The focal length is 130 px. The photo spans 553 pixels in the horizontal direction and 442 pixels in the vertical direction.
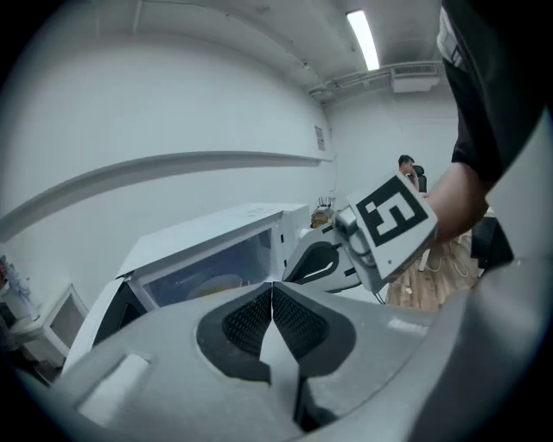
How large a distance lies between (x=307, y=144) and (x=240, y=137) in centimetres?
149.4

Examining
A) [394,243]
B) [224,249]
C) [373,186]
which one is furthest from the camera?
[224,249]

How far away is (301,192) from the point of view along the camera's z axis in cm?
246.0

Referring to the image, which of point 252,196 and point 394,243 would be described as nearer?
point 394,243

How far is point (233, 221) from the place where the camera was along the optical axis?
0.300m

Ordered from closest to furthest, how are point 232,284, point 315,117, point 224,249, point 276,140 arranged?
1. point 224,249
2. point 232,284
3. point 276,140
4. point 315,117

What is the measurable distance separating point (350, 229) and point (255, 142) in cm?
162.4

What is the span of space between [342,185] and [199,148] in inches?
135.23

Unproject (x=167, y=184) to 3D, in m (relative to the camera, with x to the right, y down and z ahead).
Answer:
(-0.935, -0.312, 0.959)

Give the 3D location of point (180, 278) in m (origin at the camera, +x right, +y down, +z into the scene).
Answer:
(-0.335, 0.214, 0.394)

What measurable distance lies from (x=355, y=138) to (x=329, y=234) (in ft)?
12.420

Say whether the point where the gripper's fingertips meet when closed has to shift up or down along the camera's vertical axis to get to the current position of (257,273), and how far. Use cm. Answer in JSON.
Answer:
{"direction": "down", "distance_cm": 12.3}

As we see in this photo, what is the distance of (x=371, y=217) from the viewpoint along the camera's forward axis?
0.106m

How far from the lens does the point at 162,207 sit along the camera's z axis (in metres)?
0.950

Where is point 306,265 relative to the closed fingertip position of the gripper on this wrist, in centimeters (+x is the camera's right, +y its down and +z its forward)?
(4.2, 1.5, 7.5)

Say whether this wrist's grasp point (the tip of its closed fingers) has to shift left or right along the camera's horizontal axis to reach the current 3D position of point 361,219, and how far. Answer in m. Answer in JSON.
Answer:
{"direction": "right", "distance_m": 0.079}

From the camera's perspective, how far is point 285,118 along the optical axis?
1.765m

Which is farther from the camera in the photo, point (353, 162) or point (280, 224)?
point (353, 162)

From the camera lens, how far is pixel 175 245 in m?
0.203

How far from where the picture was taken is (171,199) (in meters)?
1.002

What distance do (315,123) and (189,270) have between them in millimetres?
3361

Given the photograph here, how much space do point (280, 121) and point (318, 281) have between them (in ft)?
7.176

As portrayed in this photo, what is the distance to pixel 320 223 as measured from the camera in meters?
2.676

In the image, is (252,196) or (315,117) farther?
(315,117)

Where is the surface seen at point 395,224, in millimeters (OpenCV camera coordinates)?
(101, 4, 85)

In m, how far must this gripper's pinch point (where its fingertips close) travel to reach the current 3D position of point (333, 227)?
0.101

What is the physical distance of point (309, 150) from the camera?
2326mm
